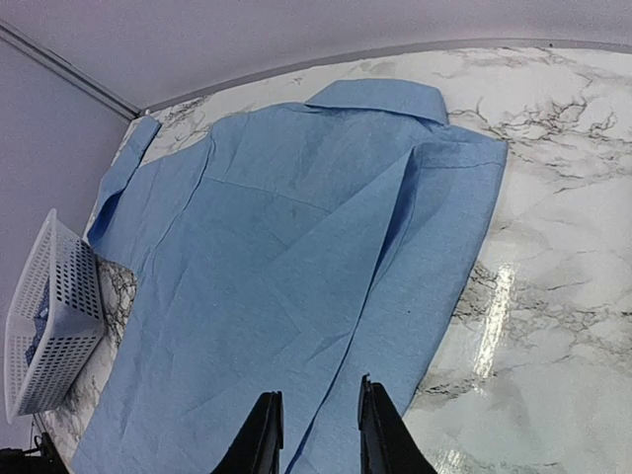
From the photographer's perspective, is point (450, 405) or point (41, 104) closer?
point (450, 405)

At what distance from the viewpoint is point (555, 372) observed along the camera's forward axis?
0.513 ft

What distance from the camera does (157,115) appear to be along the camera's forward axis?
1.934 ft

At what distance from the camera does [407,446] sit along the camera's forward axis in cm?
6.1

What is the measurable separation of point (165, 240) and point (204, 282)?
0.112 metres

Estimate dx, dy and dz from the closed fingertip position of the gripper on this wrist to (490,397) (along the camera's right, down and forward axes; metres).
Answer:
(0.112, 0.049, 0.080)

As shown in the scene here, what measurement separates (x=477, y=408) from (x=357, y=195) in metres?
0.171

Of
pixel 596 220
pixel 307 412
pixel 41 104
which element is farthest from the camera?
pixel 41 104

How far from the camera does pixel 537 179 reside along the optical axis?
20.1 centimetres

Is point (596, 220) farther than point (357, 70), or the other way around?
point (357, 70)

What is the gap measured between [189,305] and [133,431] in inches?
7.35

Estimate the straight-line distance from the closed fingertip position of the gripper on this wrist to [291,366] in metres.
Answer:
0.161

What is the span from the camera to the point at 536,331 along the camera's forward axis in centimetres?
17.2

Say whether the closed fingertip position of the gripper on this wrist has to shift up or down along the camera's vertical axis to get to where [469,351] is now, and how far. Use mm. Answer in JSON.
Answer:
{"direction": "down", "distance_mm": 23}

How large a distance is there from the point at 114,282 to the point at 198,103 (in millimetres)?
314

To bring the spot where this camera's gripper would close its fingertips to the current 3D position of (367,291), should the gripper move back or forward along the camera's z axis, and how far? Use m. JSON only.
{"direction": "forward", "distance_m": 0.138}

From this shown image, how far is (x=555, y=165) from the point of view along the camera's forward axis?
196 millimetres

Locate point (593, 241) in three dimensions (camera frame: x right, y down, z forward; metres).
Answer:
(0.186, 0.005, 0.167)

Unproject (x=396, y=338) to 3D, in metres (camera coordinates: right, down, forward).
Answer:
(0.059, 0.069, 0.213)

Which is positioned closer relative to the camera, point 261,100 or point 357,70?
point 357,70

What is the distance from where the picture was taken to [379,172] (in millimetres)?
258

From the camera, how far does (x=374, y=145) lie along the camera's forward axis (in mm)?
272

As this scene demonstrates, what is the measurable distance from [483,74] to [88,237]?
61.9cm

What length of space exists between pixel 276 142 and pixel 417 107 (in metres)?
0.150

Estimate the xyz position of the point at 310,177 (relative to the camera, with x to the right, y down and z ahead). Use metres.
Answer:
(0.002, -0.052, 0.307)

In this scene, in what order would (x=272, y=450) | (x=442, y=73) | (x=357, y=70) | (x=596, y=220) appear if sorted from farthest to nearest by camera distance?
(x=357, y=70)
(x=442, y=73)
(x=596, y=220)
(x=272, y=450)

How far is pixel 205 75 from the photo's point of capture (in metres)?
0.501
